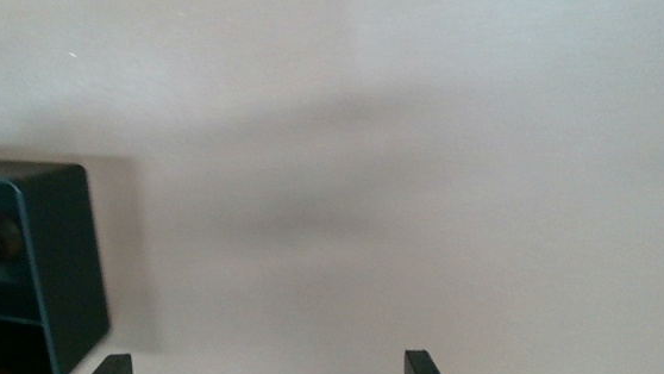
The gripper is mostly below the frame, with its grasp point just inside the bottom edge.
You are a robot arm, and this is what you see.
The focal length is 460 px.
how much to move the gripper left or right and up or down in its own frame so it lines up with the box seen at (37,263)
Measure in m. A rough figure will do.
left 0.24, down 0.04
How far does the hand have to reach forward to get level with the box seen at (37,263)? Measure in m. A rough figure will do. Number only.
0.28
